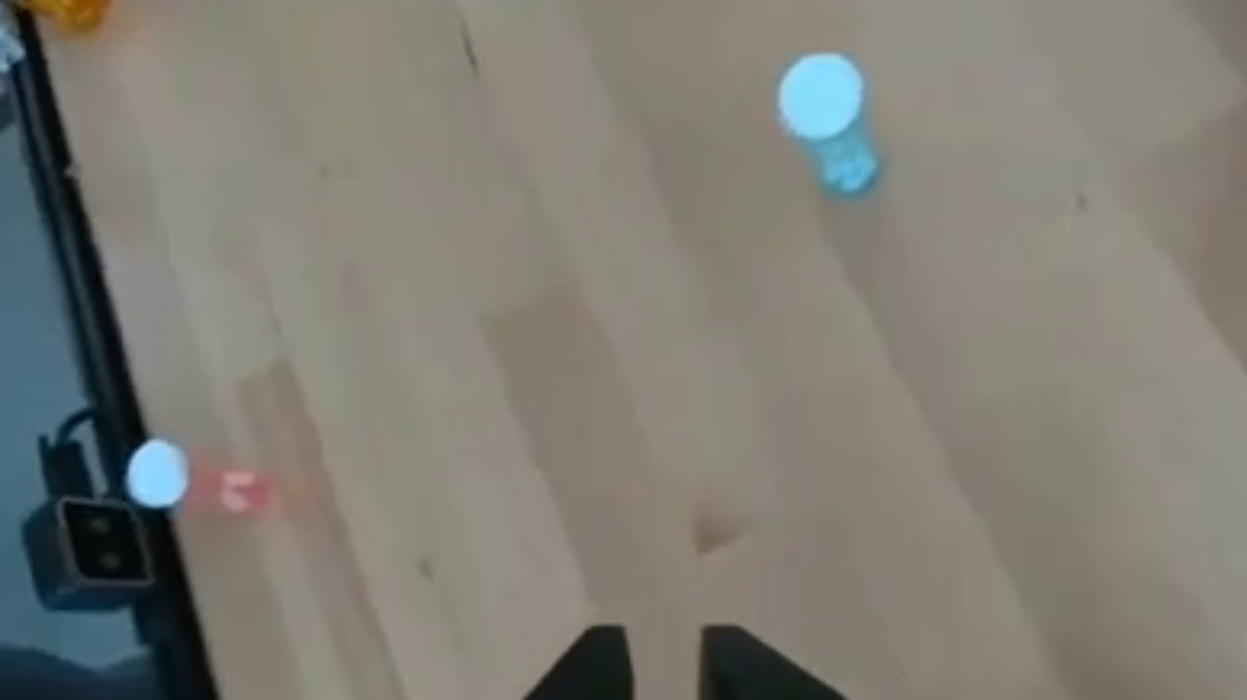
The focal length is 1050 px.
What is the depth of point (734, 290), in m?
0.404
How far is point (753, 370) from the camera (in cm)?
39.6
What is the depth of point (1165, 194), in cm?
34.7
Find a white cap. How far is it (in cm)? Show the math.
Position in the image: (824, 81)
Edges: (822, 52), (822, 136)
Span in the image = 136 - 52 = 84 px
True span ~ 2.7 cm
Depth = focal length * true span / span in the image = 1050 * 2.7 / 84 = 33.8 cm
